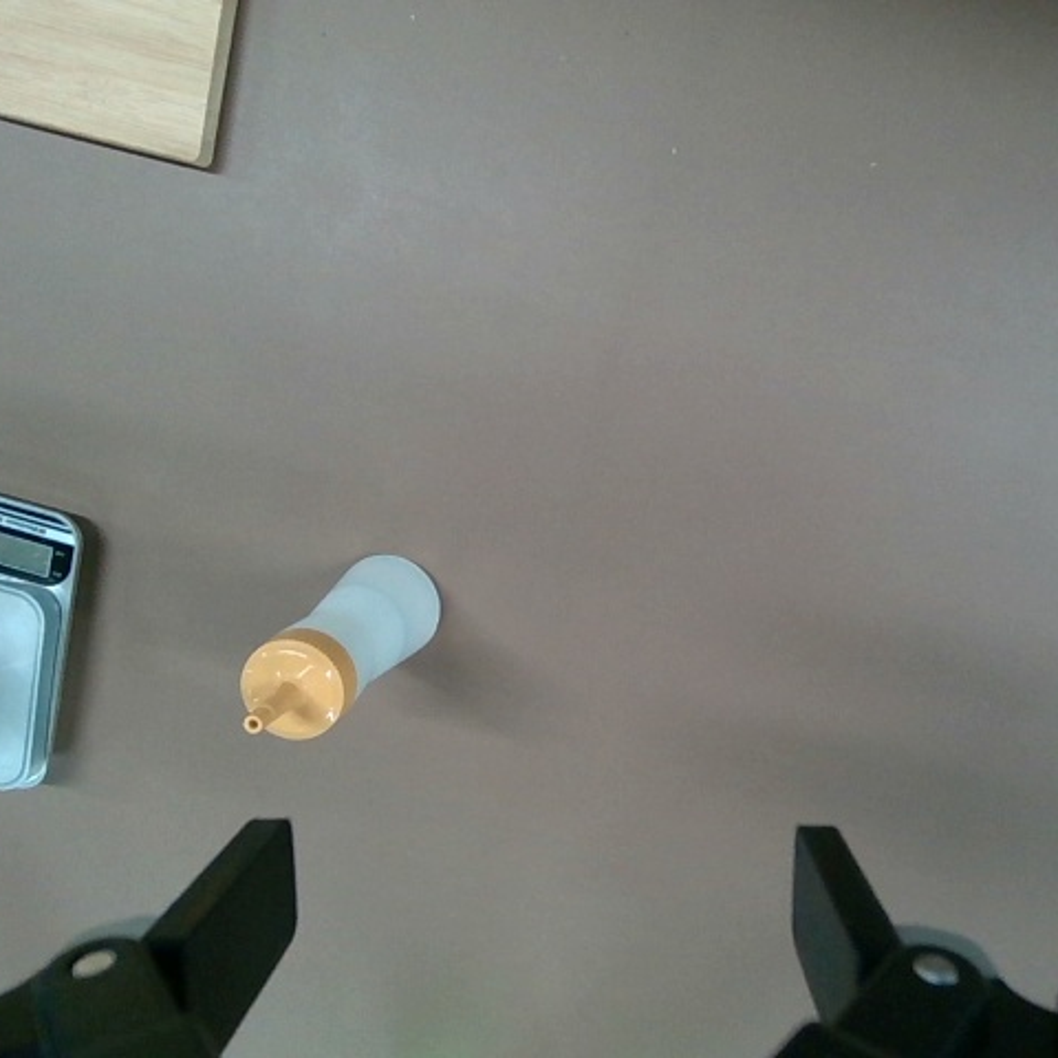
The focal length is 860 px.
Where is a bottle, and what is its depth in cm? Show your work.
Pixel: (378, 616)
Endpoints: (305, 617), (365, 685)
Span in pixels = √((365 − 305)² + (685 − 617)²) = 91 px
Real span ≈ 4.9 cm
Distance from the camera = focal length × real span / span in pixels = 860 × 4.9 / 91 = 46.3 cm
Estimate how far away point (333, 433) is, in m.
0.56
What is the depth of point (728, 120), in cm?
50.6
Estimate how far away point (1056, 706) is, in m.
0.56
